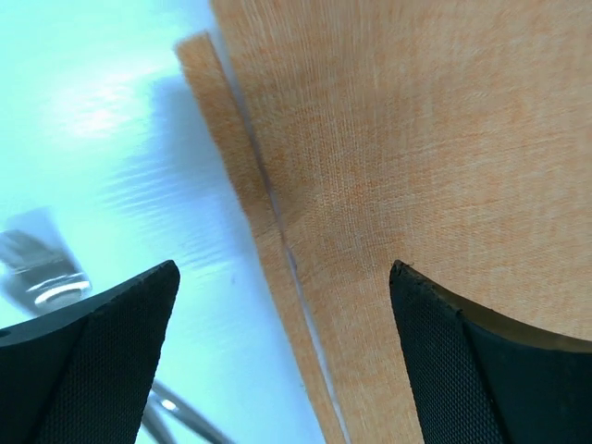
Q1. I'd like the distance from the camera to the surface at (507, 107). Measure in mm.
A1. 177 mm

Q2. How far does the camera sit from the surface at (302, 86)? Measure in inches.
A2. 5.7 in

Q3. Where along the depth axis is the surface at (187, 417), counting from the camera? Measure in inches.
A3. 10.0 in

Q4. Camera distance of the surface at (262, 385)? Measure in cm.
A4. 25.0 cm

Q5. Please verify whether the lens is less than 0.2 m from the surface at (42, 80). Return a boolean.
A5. true

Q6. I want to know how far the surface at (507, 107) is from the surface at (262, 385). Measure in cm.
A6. 22.4 cm

